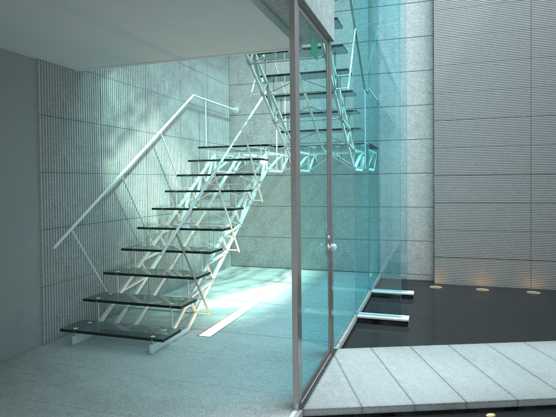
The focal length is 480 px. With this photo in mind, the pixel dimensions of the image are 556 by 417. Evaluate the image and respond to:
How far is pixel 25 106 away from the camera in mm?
3256

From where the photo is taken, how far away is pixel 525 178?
5200 millimetres

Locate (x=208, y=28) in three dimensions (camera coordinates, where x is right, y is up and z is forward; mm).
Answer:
(-392, 925, 2727)

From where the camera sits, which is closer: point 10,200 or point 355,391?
point 355,391

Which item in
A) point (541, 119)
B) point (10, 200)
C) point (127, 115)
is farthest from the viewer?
point (541, 119)

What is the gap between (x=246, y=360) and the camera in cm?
304

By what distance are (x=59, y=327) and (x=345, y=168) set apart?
2423mm

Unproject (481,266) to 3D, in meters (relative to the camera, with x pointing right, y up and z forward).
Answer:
(2.27, -0.84, 5.36)

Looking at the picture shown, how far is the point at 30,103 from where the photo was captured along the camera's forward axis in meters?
3.30

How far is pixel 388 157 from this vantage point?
13.0 ft

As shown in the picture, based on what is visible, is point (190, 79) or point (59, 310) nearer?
point (59, 310)

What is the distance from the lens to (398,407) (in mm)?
2417

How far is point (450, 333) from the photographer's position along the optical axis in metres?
3.73

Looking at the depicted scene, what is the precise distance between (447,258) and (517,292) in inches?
30.7

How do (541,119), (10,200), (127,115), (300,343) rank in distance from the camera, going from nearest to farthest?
(300,343) < (10,200) < (127,115) < (541,119)

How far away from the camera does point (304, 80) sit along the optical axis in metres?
2.54

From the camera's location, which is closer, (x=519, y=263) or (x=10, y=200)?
(x=10, y=200)

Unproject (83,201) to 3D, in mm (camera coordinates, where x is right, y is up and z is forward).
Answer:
(-1524, -73, 3769)

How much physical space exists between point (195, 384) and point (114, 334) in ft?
2.82

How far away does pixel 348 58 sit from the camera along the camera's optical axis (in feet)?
12.6

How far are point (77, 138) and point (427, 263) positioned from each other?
13.4 feet

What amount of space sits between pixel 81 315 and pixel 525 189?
15.0 feet

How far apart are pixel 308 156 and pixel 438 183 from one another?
3315mm
